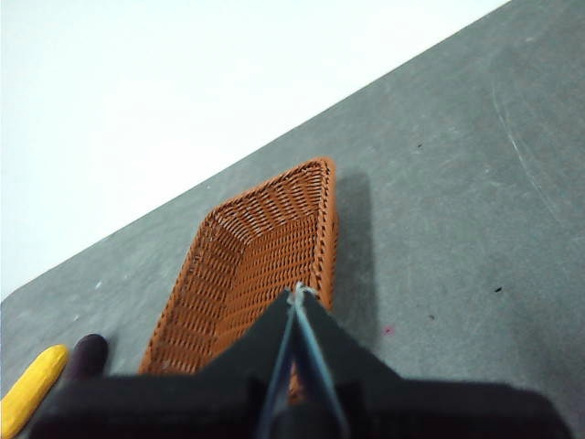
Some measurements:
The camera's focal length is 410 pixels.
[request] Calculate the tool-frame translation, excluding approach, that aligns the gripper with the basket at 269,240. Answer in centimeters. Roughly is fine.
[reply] Move the gripper 4 cm to the left and 13 cm down.
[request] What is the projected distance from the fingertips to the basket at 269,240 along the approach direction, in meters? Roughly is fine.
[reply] 0.33 m in the pointing direction.
